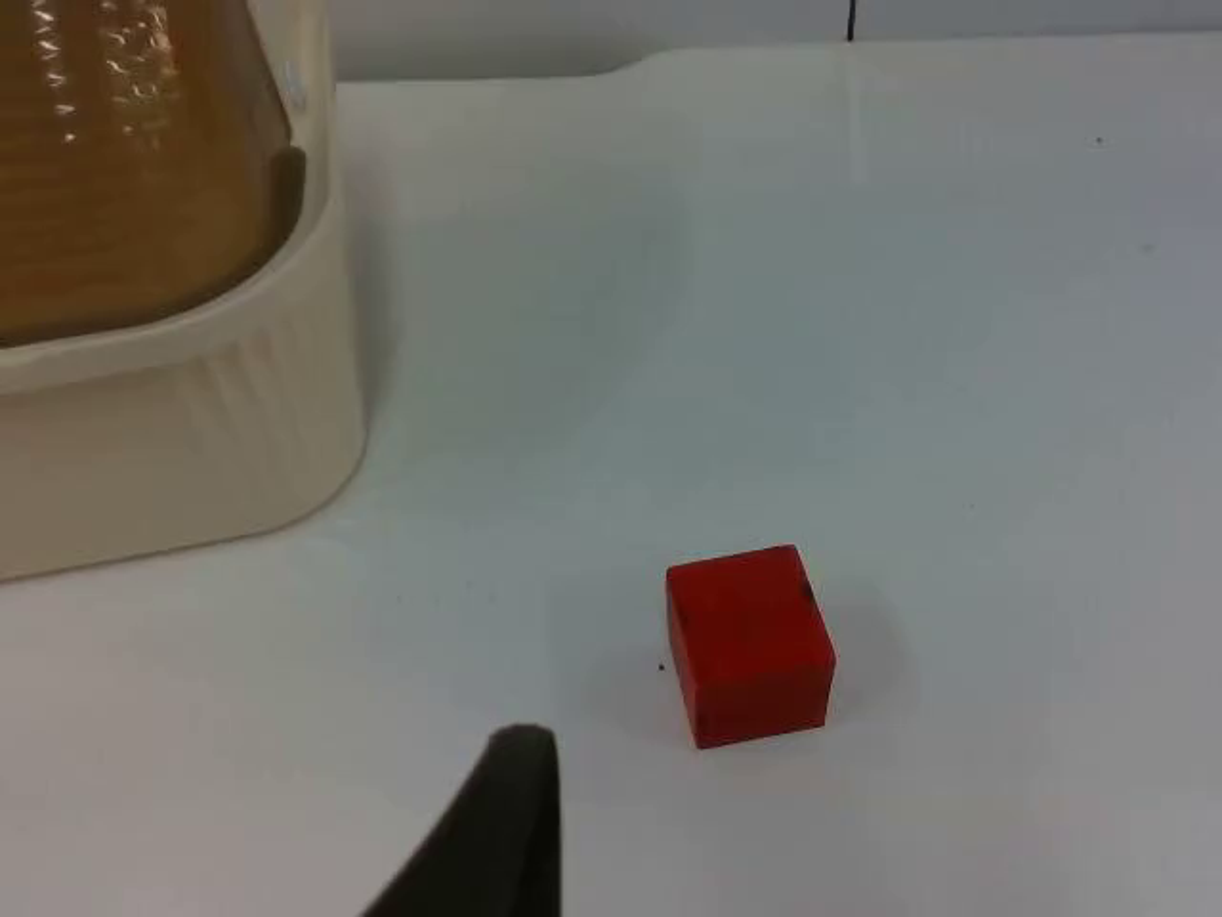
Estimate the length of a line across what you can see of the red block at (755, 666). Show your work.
Actual span ≈ 6.8 cm
Edges: (734, 555), (769, 737)
Span in the image = sqrt((769 - 734)^2 + (737 - 555)^2) = 185 px
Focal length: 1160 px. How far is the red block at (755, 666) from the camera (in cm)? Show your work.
Distance = focal length * actual span / span in the image = 1160 * 6.8 / 185 = 42.6 cm
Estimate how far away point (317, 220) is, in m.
0.43
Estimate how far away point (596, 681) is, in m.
0.45
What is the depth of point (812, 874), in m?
0.40
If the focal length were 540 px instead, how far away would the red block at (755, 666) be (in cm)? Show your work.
Distance = focal length * actual span / span in the image = 540 * 6.8 / 185 = 19.8 cm
